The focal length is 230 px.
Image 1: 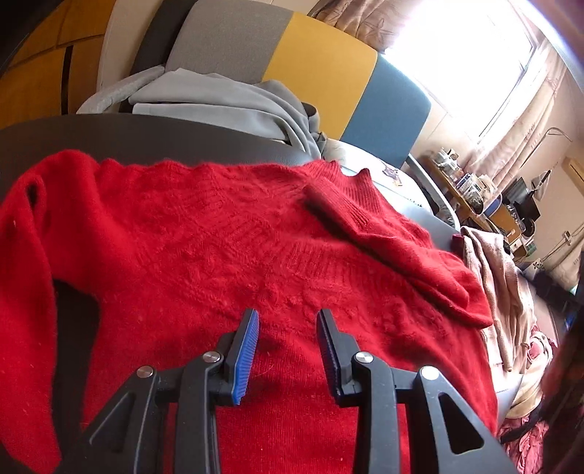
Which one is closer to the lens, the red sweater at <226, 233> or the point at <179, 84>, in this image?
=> The red sweater at <226, 233>
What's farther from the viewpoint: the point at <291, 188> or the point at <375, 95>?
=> The point at <375, 95>
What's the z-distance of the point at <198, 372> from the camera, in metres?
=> 0.065 metres
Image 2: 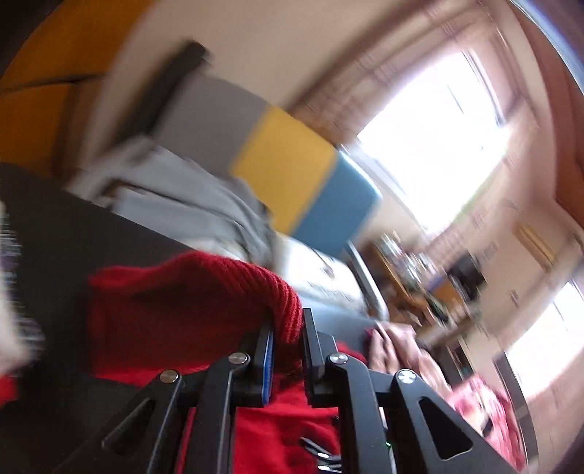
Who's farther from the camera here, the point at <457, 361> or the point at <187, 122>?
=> The point at <457, 361>
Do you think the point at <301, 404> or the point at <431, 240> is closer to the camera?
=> The point at <301, 404>
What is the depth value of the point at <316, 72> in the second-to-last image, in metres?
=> 0.618 metres
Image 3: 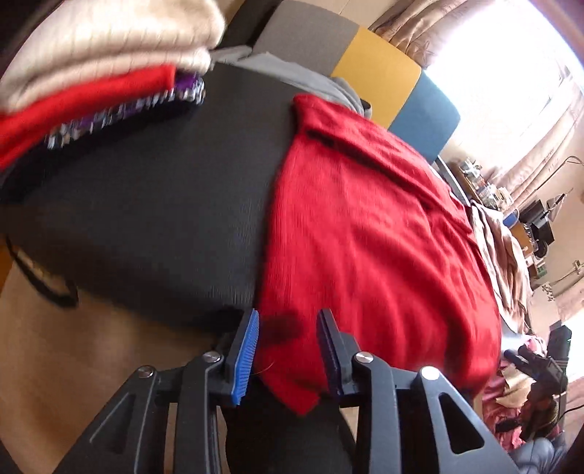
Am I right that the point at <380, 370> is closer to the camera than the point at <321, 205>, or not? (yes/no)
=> Yes
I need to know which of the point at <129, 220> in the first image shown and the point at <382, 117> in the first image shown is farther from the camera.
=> The point at <382, 117> in the first image shown
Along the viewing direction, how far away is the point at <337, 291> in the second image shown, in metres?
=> 0.928 metres
